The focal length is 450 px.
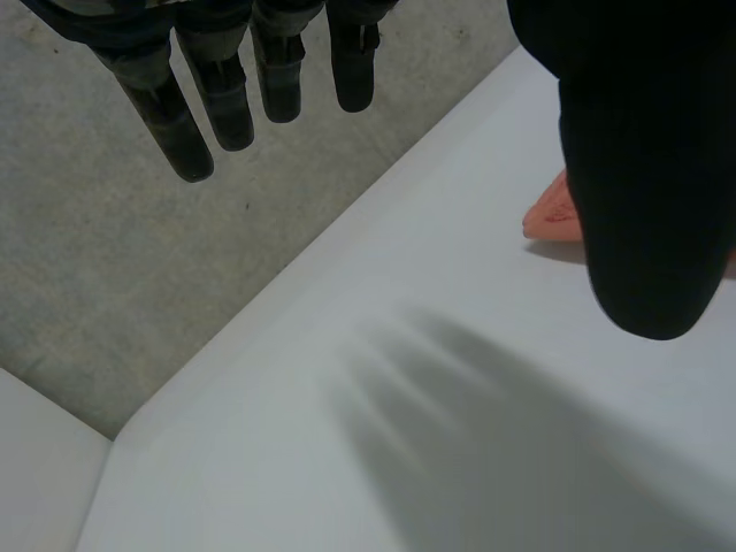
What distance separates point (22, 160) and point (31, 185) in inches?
1.17

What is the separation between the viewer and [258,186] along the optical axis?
2.067 feet

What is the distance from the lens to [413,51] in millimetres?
668

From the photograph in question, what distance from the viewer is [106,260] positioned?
0.583 meters

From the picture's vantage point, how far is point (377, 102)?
665 millimetres

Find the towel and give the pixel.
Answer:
(551, 215)

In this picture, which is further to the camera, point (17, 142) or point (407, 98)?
point (407, 98)

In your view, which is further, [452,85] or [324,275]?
[452,85]

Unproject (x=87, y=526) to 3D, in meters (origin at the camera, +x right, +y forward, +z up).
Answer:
(-0.280, 0.445, -0.245)

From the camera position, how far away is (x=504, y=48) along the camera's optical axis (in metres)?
0.716

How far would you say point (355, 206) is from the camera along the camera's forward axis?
0.658 meters

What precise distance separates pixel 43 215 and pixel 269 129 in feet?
0.989

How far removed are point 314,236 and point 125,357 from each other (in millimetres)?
309

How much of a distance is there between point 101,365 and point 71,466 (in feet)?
0.454

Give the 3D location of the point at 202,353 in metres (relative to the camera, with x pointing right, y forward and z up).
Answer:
(-0.228, 0.620, -0.102)

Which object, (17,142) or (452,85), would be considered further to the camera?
(452,85)

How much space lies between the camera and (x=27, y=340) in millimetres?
571

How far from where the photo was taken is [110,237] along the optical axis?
0.579 meters
